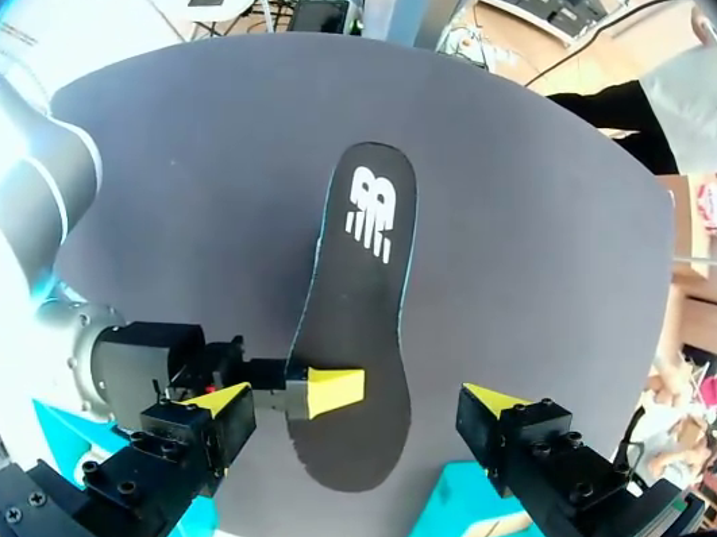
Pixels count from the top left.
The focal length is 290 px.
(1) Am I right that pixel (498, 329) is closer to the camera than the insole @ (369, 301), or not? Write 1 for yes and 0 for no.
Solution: 0
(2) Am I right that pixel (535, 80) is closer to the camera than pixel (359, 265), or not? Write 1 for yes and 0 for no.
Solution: 0
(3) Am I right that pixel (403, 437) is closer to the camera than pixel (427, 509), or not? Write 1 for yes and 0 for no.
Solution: 1
